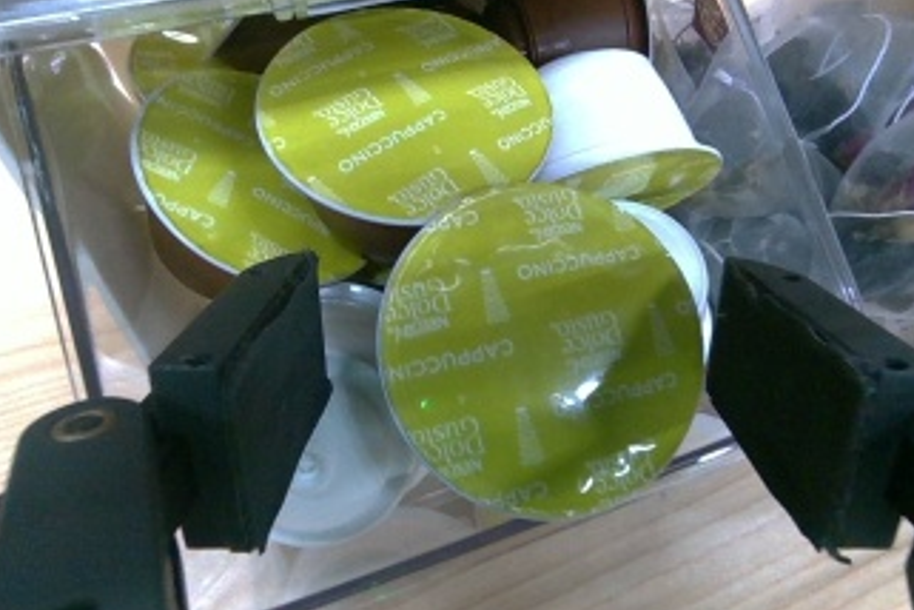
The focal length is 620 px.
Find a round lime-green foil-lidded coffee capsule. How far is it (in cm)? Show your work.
Location: (542, 371)
Edge pixels: (540, 183), (540, 517)
Size in pixels = 517 - 183 = 334 px
Actual size: about 5.3 cm
Depth = focal length * actual size / size in pixels = 620 * 5.3 / 334 = 9.8 cm
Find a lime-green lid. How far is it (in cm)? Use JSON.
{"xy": [405, 101], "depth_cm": 11.0}
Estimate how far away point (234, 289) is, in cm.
8.8
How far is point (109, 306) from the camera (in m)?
0.115
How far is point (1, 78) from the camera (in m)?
0.089
